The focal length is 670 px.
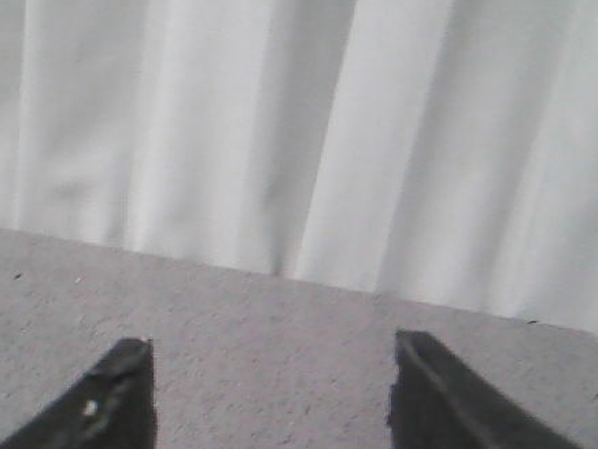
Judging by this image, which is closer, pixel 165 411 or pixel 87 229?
pixel 165 411

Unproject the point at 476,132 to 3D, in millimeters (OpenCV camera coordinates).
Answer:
(150, -78, 581)

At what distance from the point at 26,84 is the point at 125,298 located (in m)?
0.228

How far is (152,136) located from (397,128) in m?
0.224

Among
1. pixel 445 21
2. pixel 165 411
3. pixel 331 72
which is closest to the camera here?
pixel 165 411

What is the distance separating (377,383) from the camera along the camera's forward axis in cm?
49.1

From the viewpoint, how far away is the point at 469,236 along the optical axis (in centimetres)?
61.1

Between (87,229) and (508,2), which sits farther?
(87,229)

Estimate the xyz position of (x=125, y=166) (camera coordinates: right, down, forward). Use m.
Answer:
(-0.167, -0.055, 0.643)

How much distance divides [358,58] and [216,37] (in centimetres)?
12.5

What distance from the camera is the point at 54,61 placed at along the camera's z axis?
0.613 m

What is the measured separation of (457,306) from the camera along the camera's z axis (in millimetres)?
629

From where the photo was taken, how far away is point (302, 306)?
58.9cm

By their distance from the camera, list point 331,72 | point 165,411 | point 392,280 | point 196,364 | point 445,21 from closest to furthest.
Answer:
point 165,411 → point 196,364 → point 445,21 → point 331,72 → point 392,280

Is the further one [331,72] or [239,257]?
[239,257]

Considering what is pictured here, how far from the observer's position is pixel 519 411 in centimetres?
8.7

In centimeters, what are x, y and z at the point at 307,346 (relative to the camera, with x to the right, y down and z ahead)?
(0.7, 9.5, 52.8)

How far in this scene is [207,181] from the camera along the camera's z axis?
2.069 feet

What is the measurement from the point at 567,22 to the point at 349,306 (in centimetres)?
29.3

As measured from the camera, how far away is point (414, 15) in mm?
536

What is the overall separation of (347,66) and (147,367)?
0.495 m

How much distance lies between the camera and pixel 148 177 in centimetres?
63.6

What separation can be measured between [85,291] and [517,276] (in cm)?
37.8
